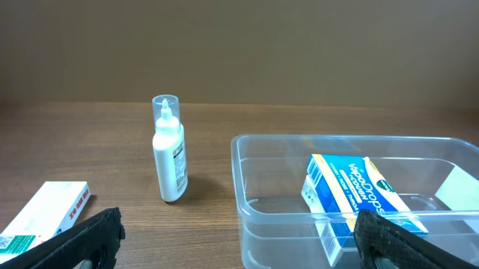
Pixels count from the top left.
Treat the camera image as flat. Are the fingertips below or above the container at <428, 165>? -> Below
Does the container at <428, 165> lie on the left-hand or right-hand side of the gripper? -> Right
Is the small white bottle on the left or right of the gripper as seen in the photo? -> Left
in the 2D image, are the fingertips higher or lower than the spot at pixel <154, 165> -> Lower
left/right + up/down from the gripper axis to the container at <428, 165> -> 26.2 cm to the right, 11.4 cm down
